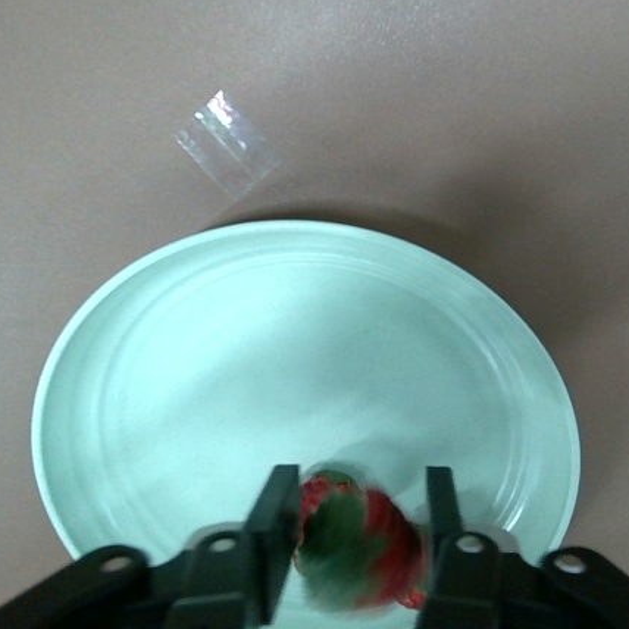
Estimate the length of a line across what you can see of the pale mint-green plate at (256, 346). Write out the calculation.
True span ≈ 18.3 cm
Opposite edges: (38, 392), (564, 390)
Apparent span = sqrt((564 - 38)^2 + (392 - 390)^2) = 526 px
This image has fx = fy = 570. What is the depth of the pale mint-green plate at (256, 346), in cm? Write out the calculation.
Distance = focal length * true span / apparent span = 570 * 18.3 / 526 = 19.8 cm
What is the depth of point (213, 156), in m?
0.195
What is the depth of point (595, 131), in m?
0.192
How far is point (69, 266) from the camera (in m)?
0.209
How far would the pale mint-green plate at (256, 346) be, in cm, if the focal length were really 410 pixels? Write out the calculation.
Distance = focal length * true span / apparent span = 410 * 18.3 / 526 = 14.3 cm
